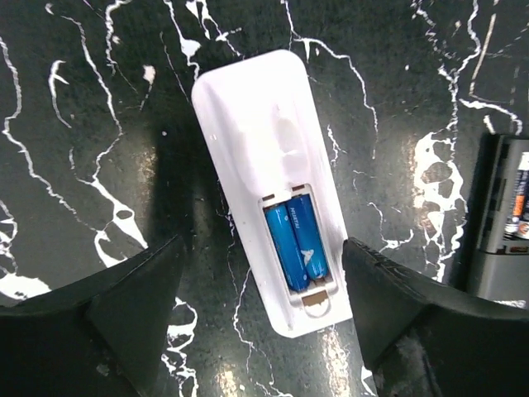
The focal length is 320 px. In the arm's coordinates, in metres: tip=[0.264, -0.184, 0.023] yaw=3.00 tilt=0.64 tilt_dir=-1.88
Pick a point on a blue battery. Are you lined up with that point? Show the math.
Blue battery: pixel (278, 219)
Going straight down, the gripper lands at: (261, 243)
Gap right in the image: about 0.006 m
Gap up in the image: about 0.012 m
Image right, in the arm's axes = (cos(yaw), sin(yaw)) = (cos(3.00), sin(3.00)) = (-0.990, 0.141)
Image up, in the arm's axes = (-sin(yaw), cos(yaw)) = (-0.141, -0.990)
Move = gap right * image right + gap up * image up = 0.006 * (-0.990, 0.141) + 0.012 * (-0.141, -0.990) = (-0.008, -0.011) m
Goal = tip + move = (0.264, -0.184) + (-0.008, -0.011) = (0.256, -0.195) m
Length of the move = sqrt((-0.008)^2 + (-0.011)^2) = 0.014 m
Lined up (within 0.02 m)? 0.014 < 0.02, so yes
